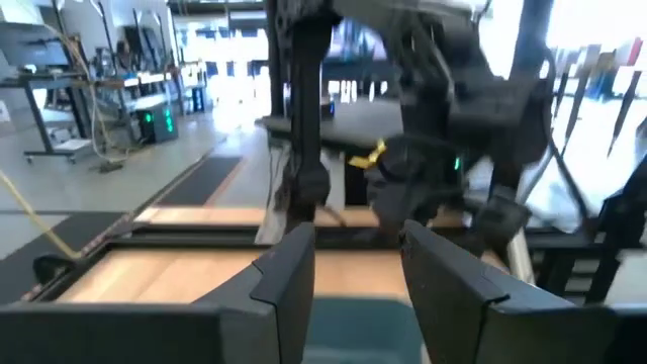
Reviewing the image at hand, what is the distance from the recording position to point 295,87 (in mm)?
518

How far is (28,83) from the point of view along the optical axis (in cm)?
333.3

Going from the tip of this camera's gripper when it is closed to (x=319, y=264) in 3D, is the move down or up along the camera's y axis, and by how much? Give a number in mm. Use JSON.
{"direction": "down", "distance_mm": 122}

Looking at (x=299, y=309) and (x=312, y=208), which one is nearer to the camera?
(x=299, y=309)

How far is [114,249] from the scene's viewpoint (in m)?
0.619

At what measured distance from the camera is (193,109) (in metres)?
5.363

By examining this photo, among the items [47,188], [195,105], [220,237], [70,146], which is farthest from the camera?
[195,105]

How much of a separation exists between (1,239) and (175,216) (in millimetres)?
2480

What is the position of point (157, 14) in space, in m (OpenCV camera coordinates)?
(-2.438, -2.459, 4.674)

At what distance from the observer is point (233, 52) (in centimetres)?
502.6

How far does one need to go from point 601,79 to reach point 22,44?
6.379m

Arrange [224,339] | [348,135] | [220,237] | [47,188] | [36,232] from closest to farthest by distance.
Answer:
[224,339] < [220,237] < [348,135] < [36,232] < [47,188]

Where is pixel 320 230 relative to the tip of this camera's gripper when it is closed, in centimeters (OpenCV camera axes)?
(-2.0, 7.1, 54.6)

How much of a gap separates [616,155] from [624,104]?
29.32 inches

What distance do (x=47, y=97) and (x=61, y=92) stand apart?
0.165 meters

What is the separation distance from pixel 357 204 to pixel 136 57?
5.008 m

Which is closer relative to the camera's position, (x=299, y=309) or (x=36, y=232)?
(x=299, y=309)

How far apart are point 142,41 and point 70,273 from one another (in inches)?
200.77

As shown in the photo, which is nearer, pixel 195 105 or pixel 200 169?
pixel 200 169

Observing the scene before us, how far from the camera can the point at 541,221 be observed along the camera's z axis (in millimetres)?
682

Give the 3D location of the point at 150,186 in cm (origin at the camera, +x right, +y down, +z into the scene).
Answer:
(-168.9, 1.4, 312.3)

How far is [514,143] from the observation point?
0.274m

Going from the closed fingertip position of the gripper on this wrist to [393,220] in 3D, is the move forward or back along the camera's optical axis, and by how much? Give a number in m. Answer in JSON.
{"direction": "forward", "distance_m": 0.227}

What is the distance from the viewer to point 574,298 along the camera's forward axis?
63.2 cm

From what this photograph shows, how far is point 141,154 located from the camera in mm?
4038

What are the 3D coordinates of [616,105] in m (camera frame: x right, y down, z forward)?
(3.430, -0.939, 3.827)

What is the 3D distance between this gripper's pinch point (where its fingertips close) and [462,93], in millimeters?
235
